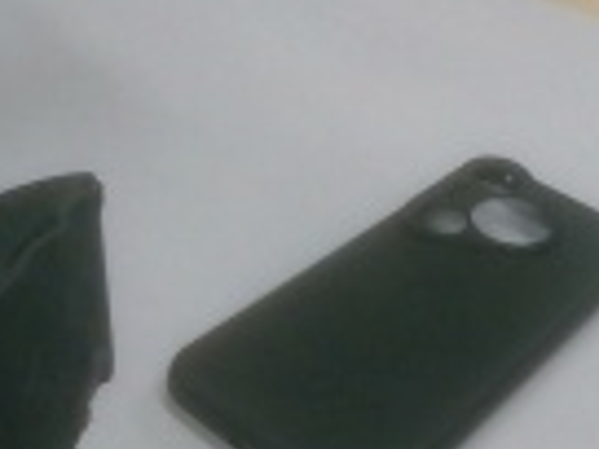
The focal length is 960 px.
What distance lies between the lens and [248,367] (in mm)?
277

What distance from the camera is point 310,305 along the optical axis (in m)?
0.299

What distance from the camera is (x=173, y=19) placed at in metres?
0.476

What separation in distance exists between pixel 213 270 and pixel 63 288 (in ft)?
0.788

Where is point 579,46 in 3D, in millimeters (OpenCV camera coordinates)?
(143, -91, 475)

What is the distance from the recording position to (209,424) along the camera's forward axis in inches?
10.59

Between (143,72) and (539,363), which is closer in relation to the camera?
(539,363)

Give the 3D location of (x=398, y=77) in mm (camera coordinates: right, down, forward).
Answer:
(47, -69, 440)

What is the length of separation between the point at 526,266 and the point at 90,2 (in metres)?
0.279

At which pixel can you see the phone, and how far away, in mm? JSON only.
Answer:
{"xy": [411, 323], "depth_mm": 295}

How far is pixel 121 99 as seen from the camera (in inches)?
16.31

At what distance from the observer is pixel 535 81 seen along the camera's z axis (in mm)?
444

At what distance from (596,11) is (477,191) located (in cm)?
25.5

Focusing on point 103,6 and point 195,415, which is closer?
point 195,415

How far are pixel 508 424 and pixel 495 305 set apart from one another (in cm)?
4.2

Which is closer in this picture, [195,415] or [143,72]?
[195,415]

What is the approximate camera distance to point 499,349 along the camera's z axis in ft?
0.940

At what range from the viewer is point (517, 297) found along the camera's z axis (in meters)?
0.305
